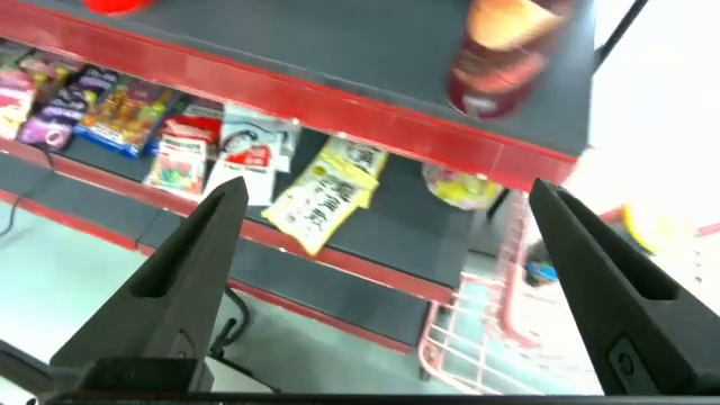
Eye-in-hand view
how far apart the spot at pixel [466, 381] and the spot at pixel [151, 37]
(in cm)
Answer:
around 104.2 centimeters
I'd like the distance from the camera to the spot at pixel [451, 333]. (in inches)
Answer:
around 39.4 inches
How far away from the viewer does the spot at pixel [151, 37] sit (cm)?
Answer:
around 34.0 centimeters
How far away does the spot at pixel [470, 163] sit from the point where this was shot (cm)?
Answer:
around 30.9 centimeters
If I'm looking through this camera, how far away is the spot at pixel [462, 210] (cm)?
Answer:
around 71.9 centimeters
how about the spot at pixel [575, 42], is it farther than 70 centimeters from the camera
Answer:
no
